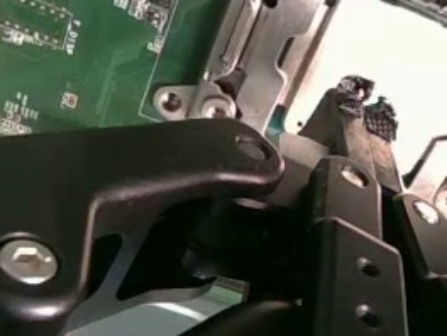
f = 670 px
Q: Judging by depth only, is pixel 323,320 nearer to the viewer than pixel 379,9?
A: yep
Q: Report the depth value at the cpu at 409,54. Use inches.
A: 6.3
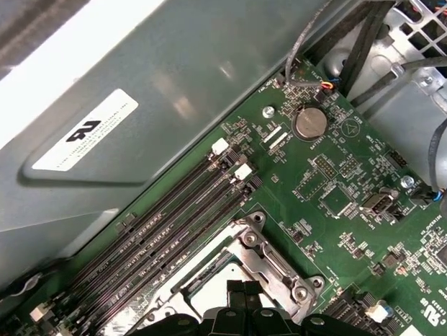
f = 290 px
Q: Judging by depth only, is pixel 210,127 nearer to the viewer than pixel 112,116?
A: nope
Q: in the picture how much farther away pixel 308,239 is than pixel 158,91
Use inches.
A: 3.7
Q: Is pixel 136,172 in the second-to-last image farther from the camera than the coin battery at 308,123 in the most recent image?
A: nope
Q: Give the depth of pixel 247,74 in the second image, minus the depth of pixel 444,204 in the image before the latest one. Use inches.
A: -1.2
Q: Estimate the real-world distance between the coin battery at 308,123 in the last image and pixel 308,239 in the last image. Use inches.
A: 2.9
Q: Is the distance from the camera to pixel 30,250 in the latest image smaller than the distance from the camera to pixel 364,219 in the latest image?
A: yep
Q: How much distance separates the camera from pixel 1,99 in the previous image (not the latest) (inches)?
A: 7.5
